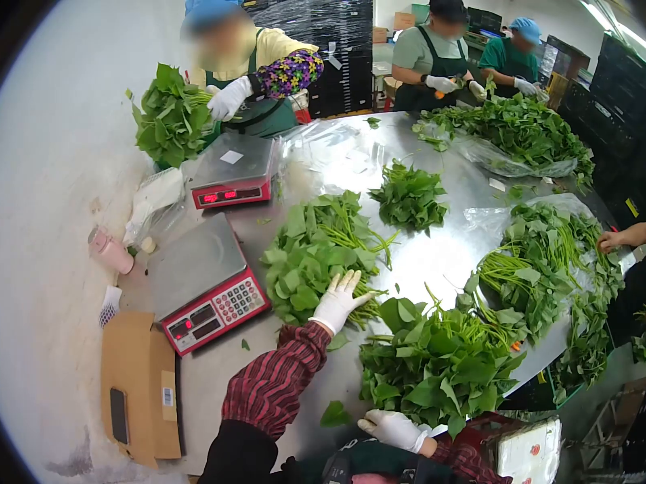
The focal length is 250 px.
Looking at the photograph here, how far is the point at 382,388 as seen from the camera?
1.332ft

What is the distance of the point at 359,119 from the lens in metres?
1.117

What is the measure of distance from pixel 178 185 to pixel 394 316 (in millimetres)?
1027

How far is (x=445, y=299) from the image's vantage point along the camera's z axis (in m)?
0.598

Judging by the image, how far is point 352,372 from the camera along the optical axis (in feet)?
1.726

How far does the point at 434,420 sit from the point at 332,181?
79.3cm

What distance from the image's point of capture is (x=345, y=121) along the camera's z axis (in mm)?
1119

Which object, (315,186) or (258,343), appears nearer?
(258,343)

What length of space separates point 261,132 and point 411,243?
81.9cm

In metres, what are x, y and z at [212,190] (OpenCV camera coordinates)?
(-0.388, -0.181, 0.797)

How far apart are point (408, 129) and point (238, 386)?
117.5 centimetres

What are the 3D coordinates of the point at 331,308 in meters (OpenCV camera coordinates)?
(0.017, 0.137, 0.498)

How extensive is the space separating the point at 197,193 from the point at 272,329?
557 millimetres

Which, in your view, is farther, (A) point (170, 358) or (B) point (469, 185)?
(B) point (469, 185)

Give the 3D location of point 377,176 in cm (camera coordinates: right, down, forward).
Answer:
(19.5, -24.1, 87.1)

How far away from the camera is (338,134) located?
1048 mm

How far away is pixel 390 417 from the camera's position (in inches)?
13.14

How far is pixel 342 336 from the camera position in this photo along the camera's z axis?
0.574 m

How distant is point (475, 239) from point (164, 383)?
1022 millimetres

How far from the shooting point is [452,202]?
79.9cm

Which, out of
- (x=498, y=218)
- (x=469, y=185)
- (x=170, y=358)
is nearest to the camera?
(x=170, y=358)

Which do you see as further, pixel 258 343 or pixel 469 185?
pixel 469 185

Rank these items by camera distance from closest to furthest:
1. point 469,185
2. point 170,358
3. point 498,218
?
point 170,358 → point 498,218 → point 469,185
